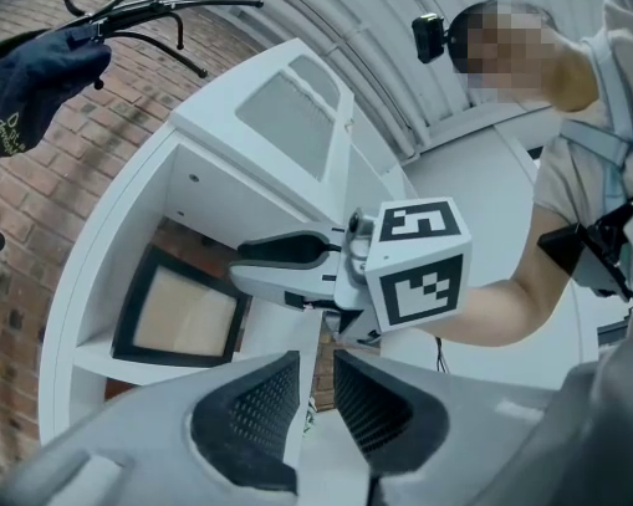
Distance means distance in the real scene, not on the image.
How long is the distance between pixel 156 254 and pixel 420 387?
22.7cm

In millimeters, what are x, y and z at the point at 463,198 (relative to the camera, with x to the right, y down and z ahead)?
(1015, -390, 1081)

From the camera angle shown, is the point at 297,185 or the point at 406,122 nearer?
the point at 297,185

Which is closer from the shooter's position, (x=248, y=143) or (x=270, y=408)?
(x=270, y=408)

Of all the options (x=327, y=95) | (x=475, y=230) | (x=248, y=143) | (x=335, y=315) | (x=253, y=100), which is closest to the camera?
(x=335, y=315)

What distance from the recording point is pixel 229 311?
23.6cm

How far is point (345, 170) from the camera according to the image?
38.2 cm

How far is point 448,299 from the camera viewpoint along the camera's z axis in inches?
4.20

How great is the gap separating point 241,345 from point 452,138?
6.419 feet

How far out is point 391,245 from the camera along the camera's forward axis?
11.0cm

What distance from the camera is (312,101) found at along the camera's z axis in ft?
1.253

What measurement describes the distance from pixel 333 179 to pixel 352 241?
236 mm

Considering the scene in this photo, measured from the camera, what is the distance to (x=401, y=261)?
0.096 m

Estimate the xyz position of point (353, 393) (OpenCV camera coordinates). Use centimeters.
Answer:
(1.9, 7.4, 8.4)

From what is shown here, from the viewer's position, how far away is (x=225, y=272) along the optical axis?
0.468m

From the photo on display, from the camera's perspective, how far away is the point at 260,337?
343 millimetres

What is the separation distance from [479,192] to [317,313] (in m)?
1.425

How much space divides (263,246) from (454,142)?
190.6 centimetres

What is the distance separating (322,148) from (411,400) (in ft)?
1.313

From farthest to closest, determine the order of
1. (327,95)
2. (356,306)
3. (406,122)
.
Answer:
(406,122)
(327,95)
(356,306)

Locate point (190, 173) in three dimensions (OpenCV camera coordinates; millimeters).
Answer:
(-168, -108, 216)

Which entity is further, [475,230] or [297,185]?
[475,230]

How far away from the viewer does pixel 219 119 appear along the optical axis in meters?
0.197
